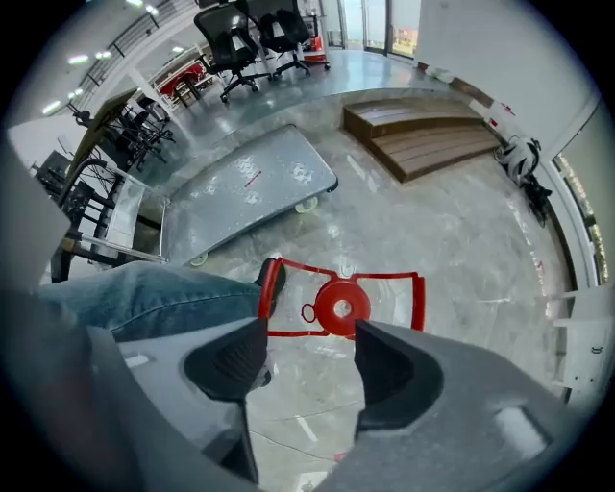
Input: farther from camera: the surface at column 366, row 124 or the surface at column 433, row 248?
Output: The surface at column 366, row 124
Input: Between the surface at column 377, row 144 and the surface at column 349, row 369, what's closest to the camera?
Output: The surface at column 349, row 369
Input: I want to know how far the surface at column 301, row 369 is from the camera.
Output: 21.9 inches
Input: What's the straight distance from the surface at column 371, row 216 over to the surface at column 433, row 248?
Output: 14.4 inches
